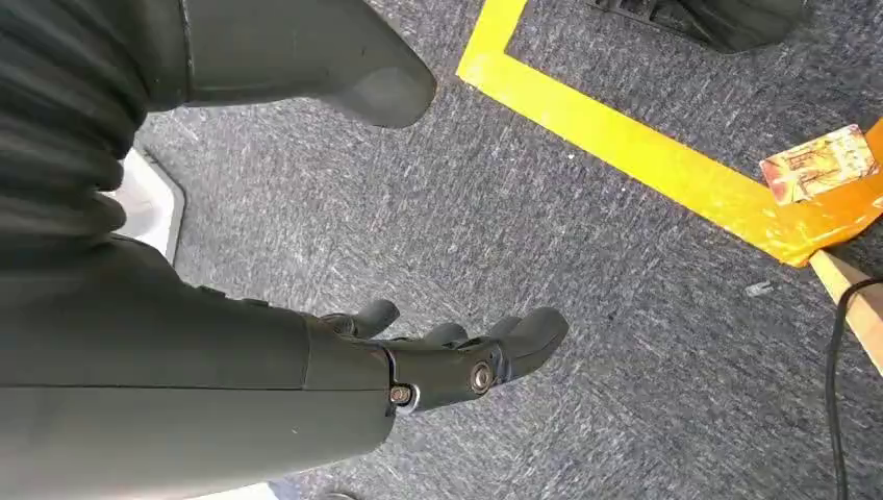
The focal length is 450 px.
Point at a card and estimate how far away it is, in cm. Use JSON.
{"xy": [816, 166], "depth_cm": 63.2}
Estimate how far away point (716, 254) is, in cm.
71.5
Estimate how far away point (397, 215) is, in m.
1.072
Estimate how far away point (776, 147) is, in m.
0.660
